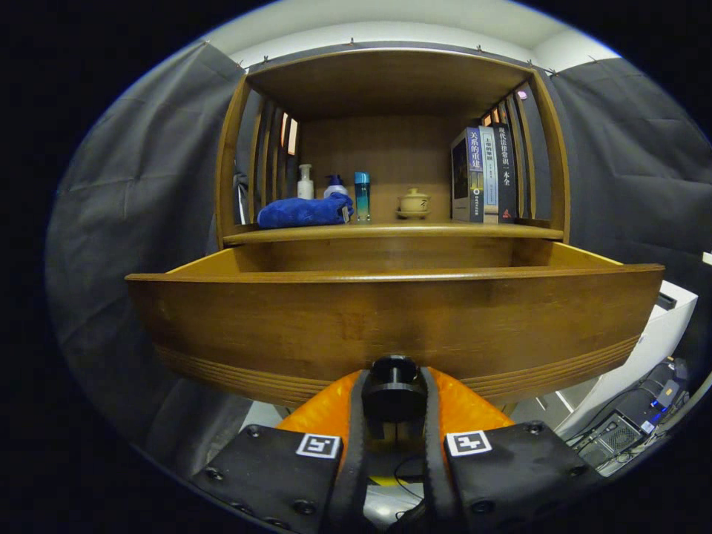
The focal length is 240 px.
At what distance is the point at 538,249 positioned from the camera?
0.318 m

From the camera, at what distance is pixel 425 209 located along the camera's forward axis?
1.871 ft

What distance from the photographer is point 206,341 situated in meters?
0.168

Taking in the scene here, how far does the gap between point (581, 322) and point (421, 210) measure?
0.495 m

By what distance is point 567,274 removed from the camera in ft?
0.381

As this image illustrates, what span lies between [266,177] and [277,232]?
8.78 inches

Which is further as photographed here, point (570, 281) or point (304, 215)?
point (304, 215)

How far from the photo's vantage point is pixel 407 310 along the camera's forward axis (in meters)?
0.140

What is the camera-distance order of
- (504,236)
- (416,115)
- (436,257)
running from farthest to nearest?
(416,115) → (436,257) → (504,236)

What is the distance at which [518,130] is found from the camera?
1.175 feet

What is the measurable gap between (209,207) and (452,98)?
1045 mm

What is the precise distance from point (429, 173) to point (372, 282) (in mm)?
611

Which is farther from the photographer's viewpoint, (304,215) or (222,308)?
(304,215)

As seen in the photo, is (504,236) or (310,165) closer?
(504,236)

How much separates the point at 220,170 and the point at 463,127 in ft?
2.152

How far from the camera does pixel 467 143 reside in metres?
0.413

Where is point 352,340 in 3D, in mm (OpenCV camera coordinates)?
(-3, 54, 151)

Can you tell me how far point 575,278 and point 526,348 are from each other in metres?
0.069

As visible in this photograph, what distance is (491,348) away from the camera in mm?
137

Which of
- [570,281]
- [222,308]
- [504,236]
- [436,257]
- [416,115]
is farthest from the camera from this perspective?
[416,115]

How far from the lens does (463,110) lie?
0.499 m

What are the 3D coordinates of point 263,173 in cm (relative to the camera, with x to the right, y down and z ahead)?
(-21.4, -23.9, 48.0)

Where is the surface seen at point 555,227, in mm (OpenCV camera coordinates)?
(318, -81, 292)
